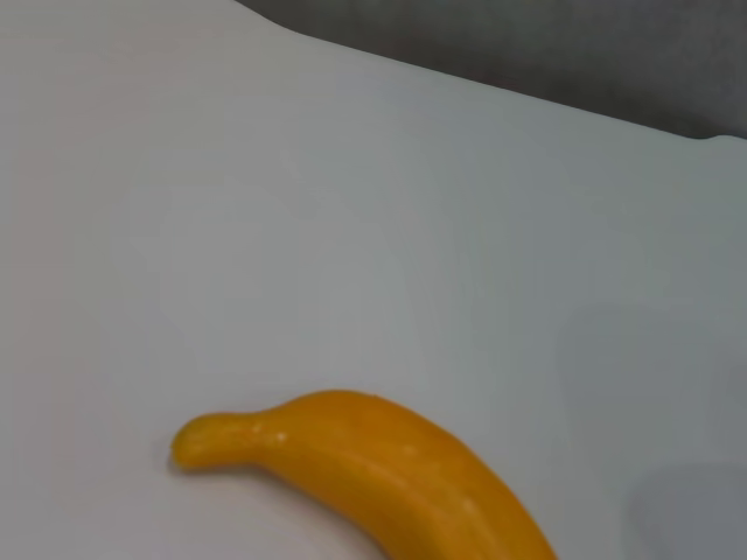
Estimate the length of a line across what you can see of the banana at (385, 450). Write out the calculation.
True size ~ 3.9 cm
Endpoints: (355, 522), (404, 407)
Apparent size = sqrt((404 - 355)**2 + (522 - 407)**2) = 125 px
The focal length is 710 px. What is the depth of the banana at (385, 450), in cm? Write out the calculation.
Distance from the camera = focal length * true size / apparent size = 710 * 3.9 / 125 = 22.2 cm
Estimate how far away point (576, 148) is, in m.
0.466
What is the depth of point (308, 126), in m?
0.383
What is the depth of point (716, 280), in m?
0.404
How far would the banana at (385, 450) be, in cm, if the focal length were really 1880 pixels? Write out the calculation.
Distance from the camera = focal length * true size / apparent size = 1880 * 3.9 / 125 = 58.7 cm
